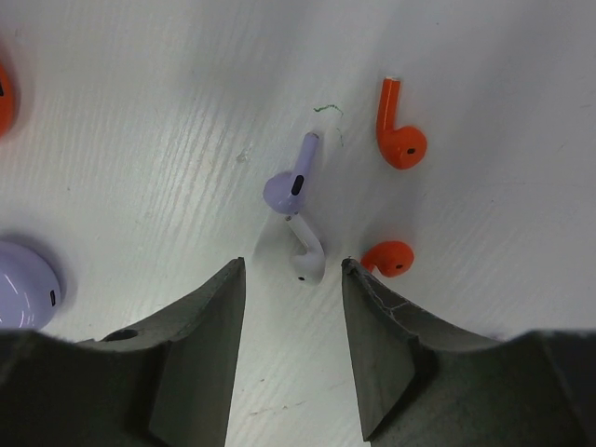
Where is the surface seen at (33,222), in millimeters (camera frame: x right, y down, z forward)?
(-125, -1, 170)

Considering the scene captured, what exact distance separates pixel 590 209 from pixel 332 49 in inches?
4.48

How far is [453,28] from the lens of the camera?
4.78 inches

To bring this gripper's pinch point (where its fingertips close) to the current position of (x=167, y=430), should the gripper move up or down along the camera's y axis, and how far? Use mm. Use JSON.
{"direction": "down", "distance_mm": 20}

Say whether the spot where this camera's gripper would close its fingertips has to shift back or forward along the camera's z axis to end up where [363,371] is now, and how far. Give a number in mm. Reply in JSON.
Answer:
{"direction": "back", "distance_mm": 49}

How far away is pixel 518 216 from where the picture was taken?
141 mm

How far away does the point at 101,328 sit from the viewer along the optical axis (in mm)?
188

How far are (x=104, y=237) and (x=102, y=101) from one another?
61 mm

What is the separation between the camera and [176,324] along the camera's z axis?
3.20 inches

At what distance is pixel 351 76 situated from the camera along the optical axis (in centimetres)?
13.1

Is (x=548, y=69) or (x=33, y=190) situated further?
(x=33, y=190)

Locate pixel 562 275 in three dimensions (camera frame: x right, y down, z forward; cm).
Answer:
(10.8, 2.1, 14.7)

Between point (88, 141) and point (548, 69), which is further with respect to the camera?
point (88, 141)

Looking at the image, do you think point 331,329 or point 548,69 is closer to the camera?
point 548,69

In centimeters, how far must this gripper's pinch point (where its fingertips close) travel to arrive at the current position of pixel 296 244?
1.1

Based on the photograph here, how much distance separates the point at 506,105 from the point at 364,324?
0.308 feet

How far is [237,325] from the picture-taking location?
0.408 feet

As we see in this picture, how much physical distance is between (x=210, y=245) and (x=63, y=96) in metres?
0.085

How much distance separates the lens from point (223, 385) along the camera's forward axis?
0.099m

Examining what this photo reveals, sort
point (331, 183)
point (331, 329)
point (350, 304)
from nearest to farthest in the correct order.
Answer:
point (350, 304)
point (331, 183)
point (331, 329)

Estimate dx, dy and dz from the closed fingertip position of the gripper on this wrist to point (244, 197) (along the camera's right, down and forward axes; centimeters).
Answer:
(-2.1, -2.8, 0.3)

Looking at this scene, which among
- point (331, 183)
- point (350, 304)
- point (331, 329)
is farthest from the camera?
point (331, 329)

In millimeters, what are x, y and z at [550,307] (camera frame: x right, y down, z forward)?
(107, 35, 153)

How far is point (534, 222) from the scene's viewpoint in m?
0.141

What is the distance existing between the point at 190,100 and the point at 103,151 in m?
0.046

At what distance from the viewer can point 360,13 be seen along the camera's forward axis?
4.85 inches

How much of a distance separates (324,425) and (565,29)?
0.200 m
